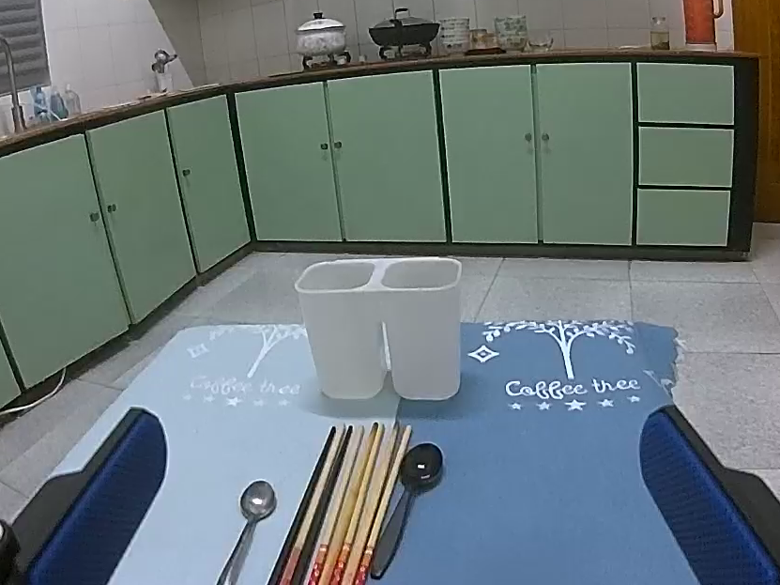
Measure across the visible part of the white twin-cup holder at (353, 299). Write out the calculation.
True size: about 14.3 cm
Opposite edges: (306, 328), (459, 328)
Size in the image = 459 - 306 = 153 px
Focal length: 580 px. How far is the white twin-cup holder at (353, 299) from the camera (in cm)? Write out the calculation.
Depth = focal length * true size / size in the image = 580 * 14.3 / 153 = 54.2 cm
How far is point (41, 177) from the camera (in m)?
1.471
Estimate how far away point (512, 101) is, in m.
2.022
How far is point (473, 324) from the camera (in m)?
0.676
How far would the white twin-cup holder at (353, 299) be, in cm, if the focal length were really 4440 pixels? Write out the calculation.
Depth = focal length * true size / size in the image = 4440 * 14.3 / 153 = 415.0 cm
